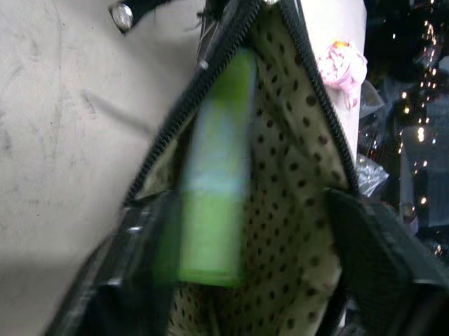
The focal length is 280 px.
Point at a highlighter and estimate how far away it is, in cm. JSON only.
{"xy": [215, 175], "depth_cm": 10.7}
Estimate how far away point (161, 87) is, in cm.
18.1
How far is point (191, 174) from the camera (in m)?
0.10
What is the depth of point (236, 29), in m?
0.08
